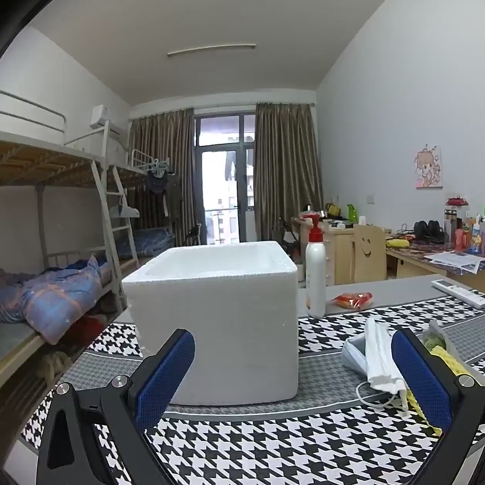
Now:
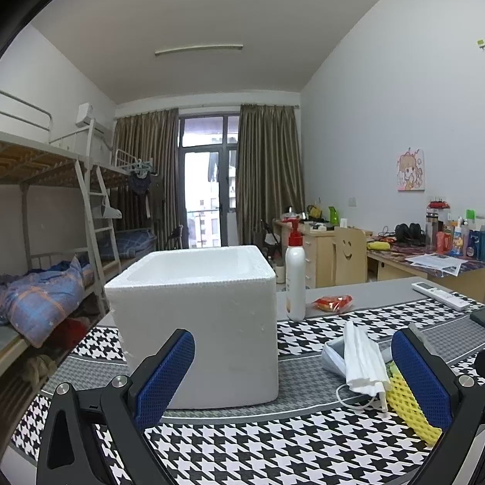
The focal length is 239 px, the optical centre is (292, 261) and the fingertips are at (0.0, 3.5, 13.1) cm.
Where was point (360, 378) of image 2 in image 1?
[381, 376]
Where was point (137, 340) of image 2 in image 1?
[155, 335]
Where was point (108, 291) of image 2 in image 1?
[125, 286]
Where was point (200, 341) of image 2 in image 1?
[208, 339]
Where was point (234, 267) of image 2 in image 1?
[254, 261]
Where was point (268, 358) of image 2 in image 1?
[287, 355]
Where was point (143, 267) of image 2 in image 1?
[160, 262]
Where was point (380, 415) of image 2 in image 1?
[400, 414]
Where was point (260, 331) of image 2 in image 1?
[280, 328]
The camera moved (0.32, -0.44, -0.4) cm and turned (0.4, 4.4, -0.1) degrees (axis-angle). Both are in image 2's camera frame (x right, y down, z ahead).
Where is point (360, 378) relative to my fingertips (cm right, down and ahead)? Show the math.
Same point in image 1: (381, 376)
Lens distortion: too large to triangulate
Depth by eye ≈ 22.4 cm
Right of the camera ≈ 7.2 cm
Down from the camera ≈ 12.5 cm
From the fingertips = (right, down, depth) - fingertips = (7.2, 12.5, 22.4) - (0.0, 3.5, 13.1) = (7.2, 9.0, 9.3) cm
Between the fingers? no
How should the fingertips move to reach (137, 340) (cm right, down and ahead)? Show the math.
Same point in image 1: (155, 335)
Lens distortion: too large to triangulate
Depth by eye ≈ 19.1 cm
Right of the camera ≈ -15.3 cm
Down from the camera ≈ 7.8 cm
From the fingertips = (right, down, depth) - fingertips = (-15.3, 7.8, 19.1) - (0.0, 3.5, 13.1) = (-15.3, 4.3, 6.0) cm
Between the fingers? no
